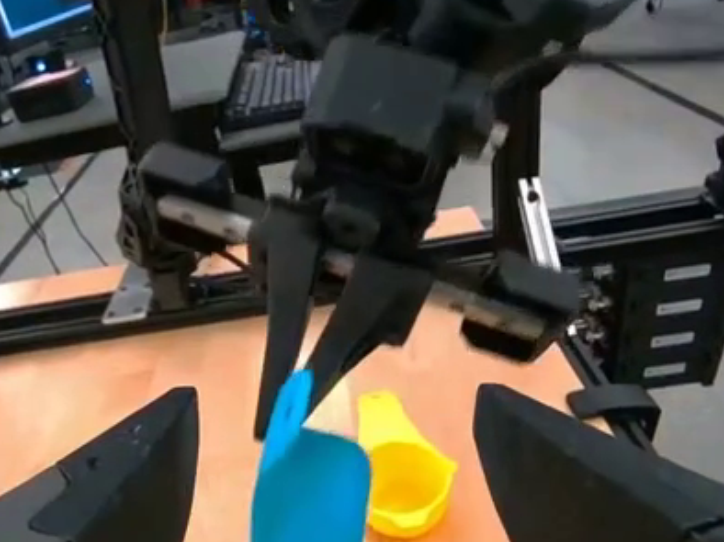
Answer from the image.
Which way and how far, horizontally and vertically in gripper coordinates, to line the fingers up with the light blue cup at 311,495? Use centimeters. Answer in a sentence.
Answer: Move the gripper 0.2 centimetres to the left and 8.8 centimetres down.
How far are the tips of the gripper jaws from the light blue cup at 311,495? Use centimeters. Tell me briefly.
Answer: I'd put it at 12.7 centimetres.
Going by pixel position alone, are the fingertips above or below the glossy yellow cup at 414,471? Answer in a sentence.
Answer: In the image, the fingertips are above the glossy yellow cup at 414,471.
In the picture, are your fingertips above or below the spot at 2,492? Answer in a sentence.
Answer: In the picture, the fingertips are above the spot at 2,492.
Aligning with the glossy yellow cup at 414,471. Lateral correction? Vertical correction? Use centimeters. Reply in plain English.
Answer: 7.3 centimetres to the right and 18.5 centimetres down, then it's aligned.
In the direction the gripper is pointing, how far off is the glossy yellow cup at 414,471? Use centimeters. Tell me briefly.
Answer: About 24.5 centimetres.
